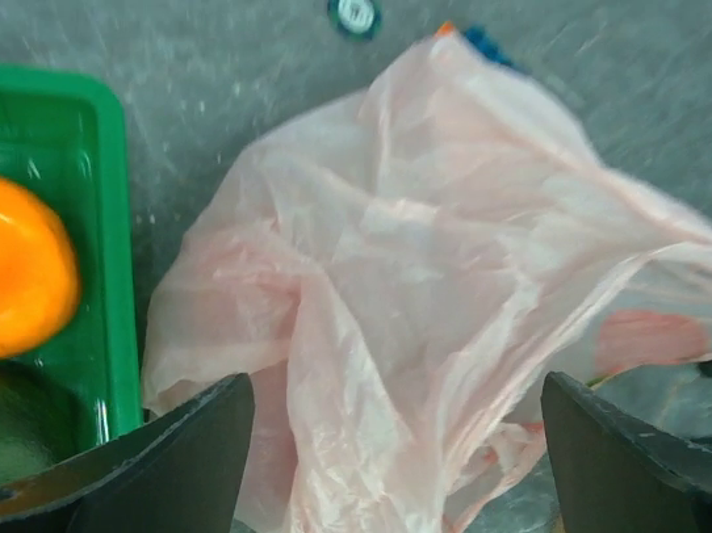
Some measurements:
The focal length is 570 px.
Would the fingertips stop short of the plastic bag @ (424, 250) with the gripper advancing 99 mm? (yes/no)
yes

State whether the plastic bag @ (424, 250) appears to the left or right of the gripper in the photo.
right

